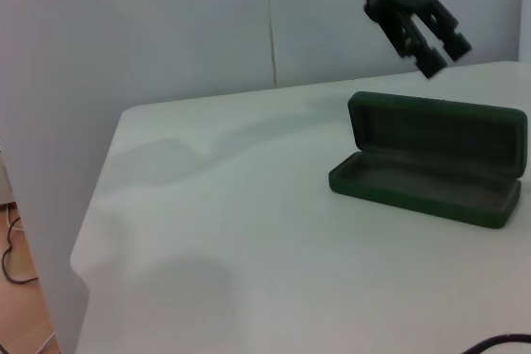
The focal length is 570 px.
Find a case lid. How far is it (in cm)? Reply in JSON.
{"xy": [453, 135], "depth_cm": 52.8}
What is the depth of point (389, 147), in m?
0.58
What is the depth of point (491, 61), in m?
0.89
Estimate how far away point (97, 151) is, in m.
0.82
